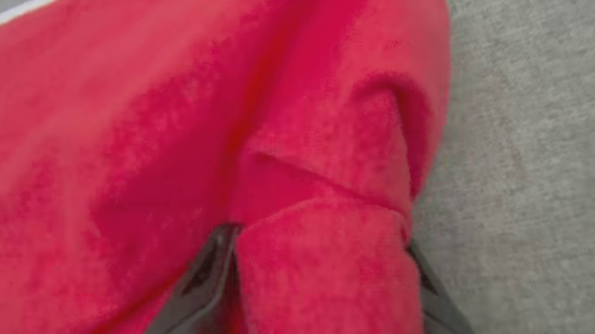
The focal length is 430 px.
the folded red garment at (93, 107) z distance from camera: 92 mm
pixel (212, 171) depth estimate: 92 mm
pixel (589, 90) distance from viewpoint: 100 mm
